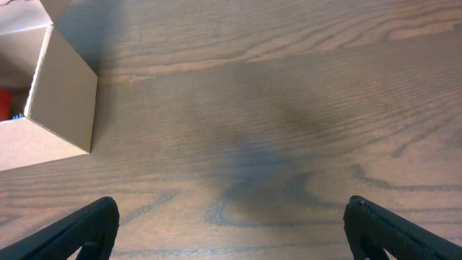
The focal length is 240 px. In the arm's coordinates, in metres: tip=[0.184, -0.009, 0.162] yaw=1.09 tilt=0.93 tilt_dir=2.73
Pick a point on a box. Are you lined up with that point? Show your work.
Box: pixel (48, 78)
Spot straight below the gripper: (244, 239)
Gap right in the image ≈ -0.207 m
Gap up in the image ≈ 0.156 m
Image right, in the arm's axes = (cos(yaw), sin(yaw)) = (cos(1.09), sin(1.09)) = (0.462, 0.887)
Image up, in the arm's axes = (-sin(yaw), cos(yaw)) = (-0.887, 0.462)
Move = gap right × image right + gap up × image up = -0.207 × (0.462, 0.887) + 0.156 × (-0.887, 0.462) = (-0.234, -0.112) m
Target = tip + move = (0.184, -0.009) + (-0.234, -0.112) = (-0.050, -0.121) m
Distance to move = √((-0.234)² + (-0.112)²) = 0.259 m
Lined up (within 0.02 m)? 0.259 ≥ 0.02, so no
